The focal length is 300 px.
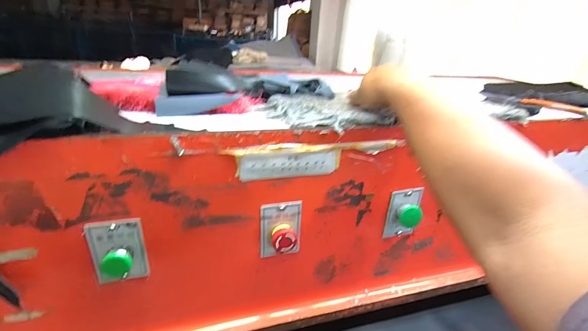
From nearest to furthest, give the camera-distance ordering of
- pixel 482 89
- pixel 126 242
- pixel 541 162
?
pixel 541 162, pixel 126 242, pixel 482 89

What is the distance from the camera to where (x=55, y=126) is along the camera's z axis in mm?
295

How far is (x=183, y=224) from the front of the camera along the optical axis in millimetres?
400

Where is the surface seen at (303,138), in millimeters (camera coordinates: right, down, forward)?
(13, -35, 392)

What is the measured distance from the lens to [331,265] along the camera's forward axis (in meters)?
0.506

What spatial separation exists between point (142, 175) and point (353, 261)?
36.5 centimetres

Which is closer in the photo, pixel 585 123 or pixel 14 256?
pixel 14 256

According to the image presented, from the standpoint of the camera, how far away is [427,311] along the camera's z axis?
65.0cm

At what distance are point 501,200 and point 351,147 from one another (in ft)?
0.690

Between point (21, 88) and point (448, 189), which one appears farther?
point (21, 88)

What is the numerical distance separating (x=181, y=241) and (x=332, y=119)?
269 mm

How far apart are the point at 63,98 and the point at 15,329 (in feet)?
1.002

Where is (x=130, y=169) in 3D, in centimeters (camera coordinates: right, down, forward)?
(-19.0, 0.5, 34.5)

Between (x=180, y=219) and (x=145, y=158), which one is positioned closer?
(x=145, y=158)

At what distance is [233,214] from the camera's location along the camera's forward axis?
0.411 m

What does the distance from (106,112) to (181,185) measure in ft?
0.449

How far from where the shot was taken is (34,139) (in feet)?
0.986

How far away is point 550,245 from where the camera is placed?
0.189m

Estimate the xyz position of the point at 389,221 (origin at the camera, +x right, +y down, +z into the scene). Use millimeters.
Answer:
(162, 94, 503)

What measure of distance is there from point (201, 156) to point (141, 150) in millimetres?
66

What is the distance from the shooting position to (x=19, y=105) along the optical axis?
323 millimetres

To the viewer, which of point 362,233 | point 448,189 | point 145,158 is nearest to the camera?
point 448,189

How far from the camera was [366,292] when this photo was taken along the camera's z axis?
1.834 feet
